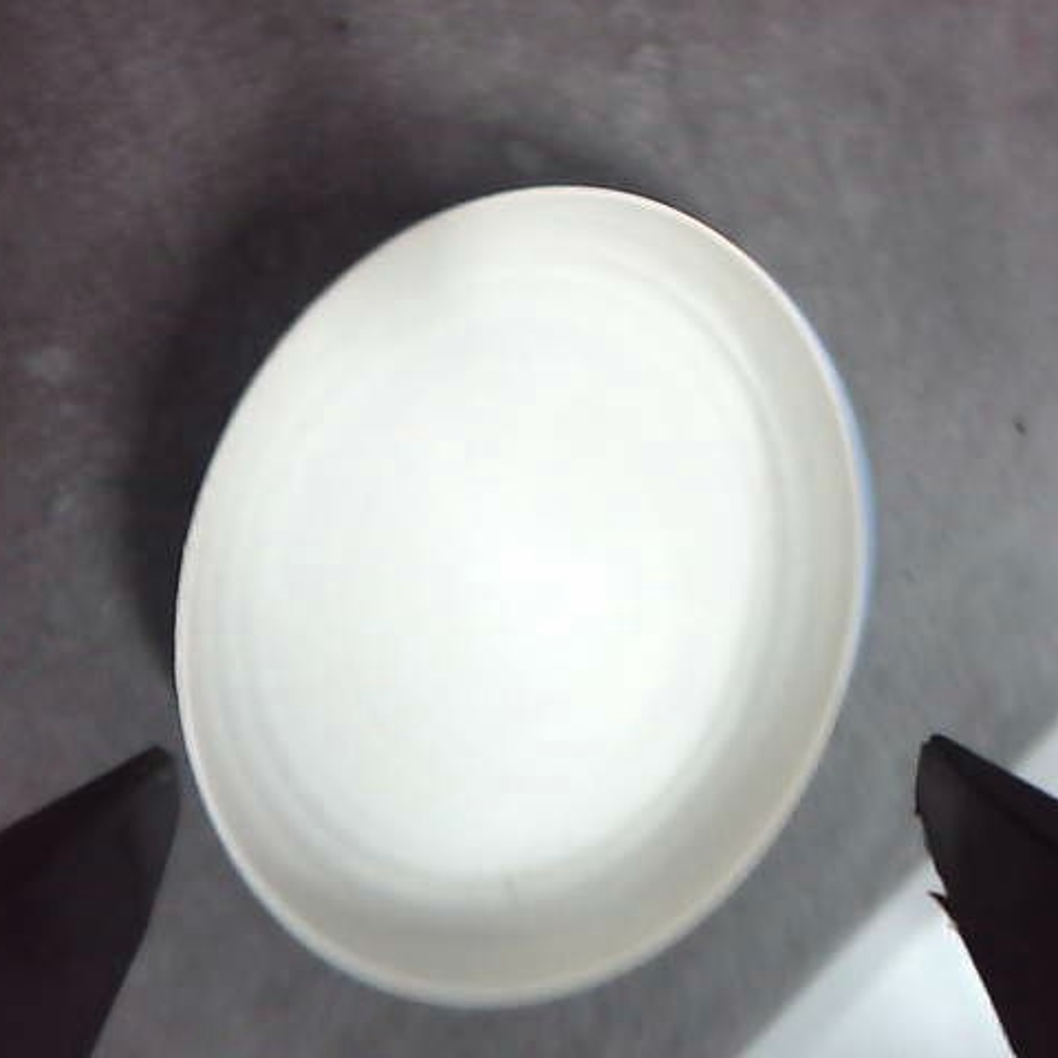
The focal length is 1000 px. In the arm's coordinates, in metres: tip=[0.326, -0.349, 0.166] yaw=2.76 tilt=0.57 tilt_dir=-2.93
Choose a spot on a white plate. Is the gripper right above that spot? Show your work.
White plate: pixel (527, 552)
Where the gripper would land: (296, 628)
Gap right in the image ≈ 0.063 m
Gap up in the image ≈ 0.017 m
Image right, in the arm's axes = (cos(yaw), sin(yaw)) = (cos(2.76), sin(2.76)) = (-0.928, 0.372)
Image up, in the arm's axes = (-sin(yaw), cos(yaw)) = (-0.372, -0.928)
Move = gap right × image right + gap up × image up = 0.063 × (-0.928, 0.372) + 0.017 × (-0.372, -0.928) = (-0.065, 0.008) m
Goal = tip + move = (0.326, -0.349) + (-0.065, 0.008) = (0.261, -0.341) m
Distance to move = √((-0.065)² + 0.008²) = 0.065 m
Lined up (within 0.02 m)? 0.065 ≥ 0.02, so no
